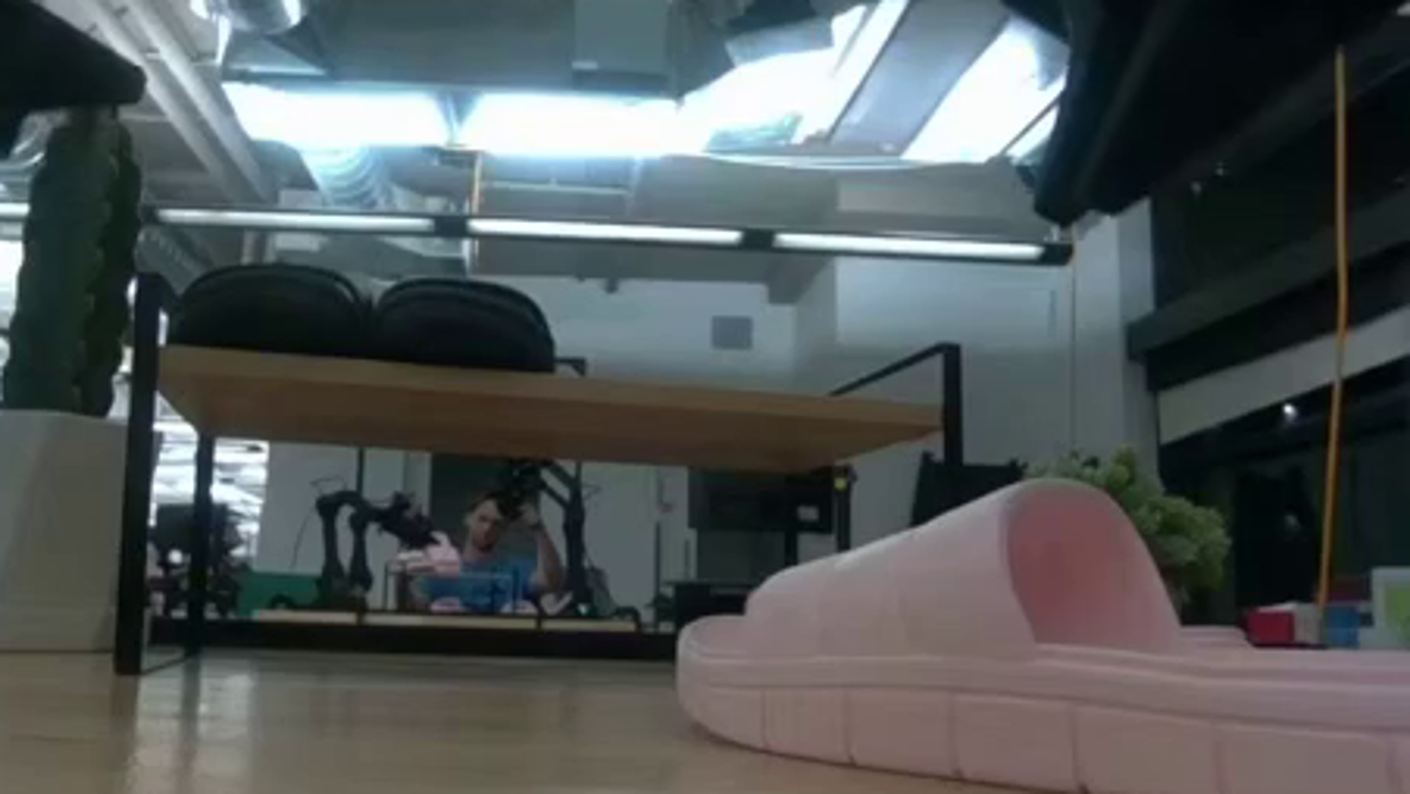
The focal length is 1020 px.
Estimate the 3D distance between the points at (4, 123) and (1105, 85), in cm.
44.1
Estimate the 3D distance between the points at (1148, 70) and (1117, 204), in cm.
3.0
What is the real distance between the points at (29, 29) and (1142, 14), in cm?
35.9
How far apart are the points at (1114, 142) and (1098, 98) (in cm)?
3.8
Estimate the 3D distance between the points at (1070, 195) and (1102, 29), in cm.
4.5
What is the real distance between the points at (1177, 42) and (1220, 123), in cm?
2.2
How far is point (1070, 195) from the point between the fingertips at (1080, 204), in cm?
1.3
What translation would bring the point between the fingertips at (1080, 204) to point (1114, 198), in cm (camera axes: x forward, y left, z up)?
-1.6, 0.0, -0.3
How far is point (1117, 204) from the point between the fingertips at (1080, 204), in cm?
1.6
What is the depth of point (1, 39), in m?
0.363
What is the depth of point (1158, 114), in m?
0.240
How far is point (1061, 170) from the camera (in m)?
0.275
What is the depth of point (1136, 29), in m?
0.274
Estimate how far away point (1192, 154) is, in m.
0.242
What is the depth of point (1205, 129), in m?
0.240
